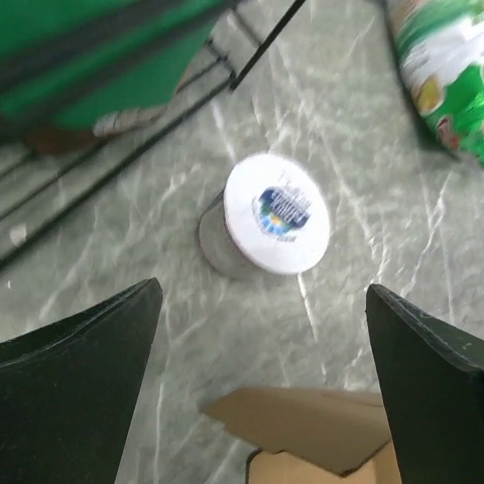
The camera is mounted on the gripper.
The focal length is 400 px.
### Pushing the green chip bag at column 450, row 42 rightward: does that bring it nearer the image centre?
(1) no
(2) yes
1

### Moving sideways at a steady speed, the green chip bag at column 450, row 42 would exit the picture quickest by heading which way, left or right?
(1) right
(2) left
1

